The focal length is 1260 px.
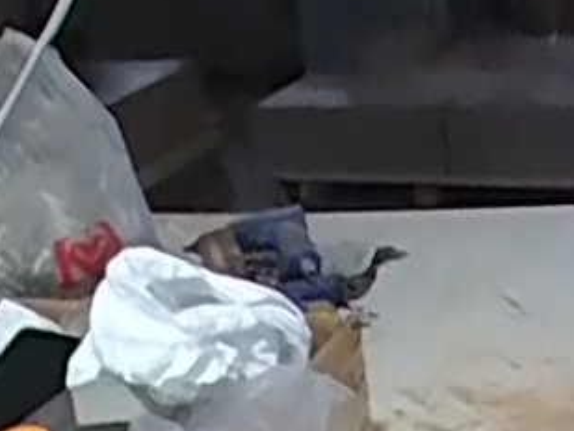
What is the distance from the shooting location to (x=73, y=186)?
1198mm

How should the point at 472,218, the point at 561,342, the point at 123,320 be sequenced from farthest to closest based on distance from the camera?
the point at 472,218 → the point at 561,342 → the point at 123,320

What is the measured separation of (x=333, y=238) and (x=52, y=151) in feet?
1.218

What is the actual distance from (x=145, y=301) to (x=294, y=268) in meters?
0.414

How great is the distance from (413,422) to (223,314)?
230mm

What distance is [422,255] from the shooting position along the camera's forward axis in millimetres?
1363

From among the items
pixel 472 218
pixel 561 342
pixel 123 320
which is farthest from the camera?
pixel 472 218

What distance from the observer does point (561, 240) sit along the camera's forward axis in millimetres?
1319

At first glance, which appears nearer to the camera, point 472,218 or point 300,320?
point 300,320

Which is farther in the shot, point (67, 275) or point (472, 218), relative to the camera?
point (472, 218)

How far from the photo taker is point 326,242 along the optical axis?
143.7 cm

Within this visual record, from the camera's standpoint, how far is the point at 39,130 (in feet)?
3.932

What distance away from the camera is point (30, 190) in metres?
1.151

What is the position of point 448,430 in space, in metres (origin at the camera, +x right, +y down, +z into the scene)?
(0.128, 0.170, 0.988)

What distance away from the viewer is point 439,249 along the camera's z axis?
1.352 metres

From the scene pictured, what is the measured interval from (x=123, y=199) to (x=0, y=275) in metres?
0.139

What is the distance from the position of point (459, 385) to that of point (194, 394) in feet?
1.141

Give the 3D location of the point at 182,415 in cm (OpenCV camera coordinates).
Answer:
(-6.6, 12.7, 80.2)

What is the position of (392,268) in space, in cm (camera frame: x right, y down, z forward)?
(11.6, 5.8, 137.5)

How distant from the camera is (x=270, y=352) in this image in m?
0.881

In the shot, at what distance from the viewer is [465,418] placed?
3.271 ft

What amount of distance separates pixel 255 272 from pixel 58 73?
297 millimetres

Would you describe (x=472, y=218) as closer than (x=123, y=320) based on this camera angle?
No
